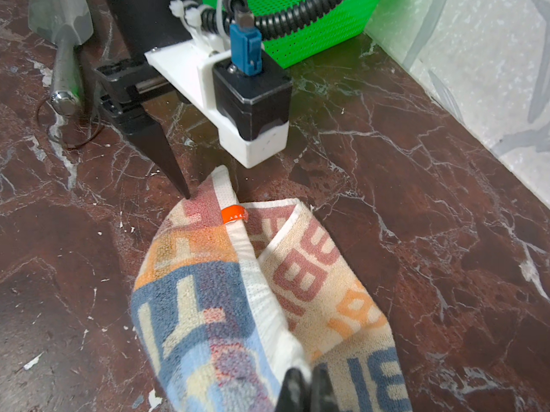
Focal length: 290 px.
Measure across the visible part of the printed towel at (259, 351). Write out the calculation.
Physical size ≈ 16.5 cm
Endpoints: (171, 402), (366, 291)
Size in pixels = √((366 − 171)² + (402 − 291)²) = 224 px
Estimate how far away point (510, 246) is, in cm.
32.6
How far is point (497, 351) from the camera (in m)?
0.26
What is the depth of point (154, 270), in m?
0.20
